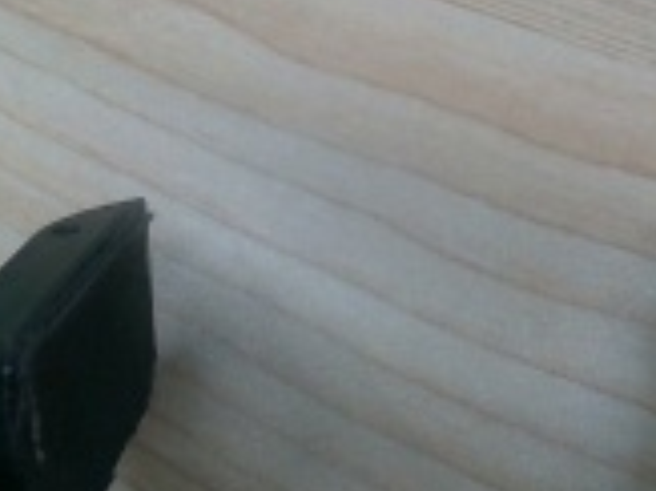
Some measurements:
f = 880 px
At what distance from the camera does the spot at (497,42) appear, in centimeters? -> approximately 13.1 cm
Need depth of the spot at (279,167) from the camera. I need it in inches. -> approximately 4.8 in
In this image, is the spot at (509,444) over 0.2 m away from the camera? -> no
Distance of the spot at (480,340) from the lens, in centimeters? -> approximately 10.9 cm
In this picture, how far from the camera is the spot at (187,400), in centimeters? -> approximately 10.7 cm
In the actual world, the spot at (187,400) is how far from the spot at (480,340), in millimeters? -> approximately 37 mm
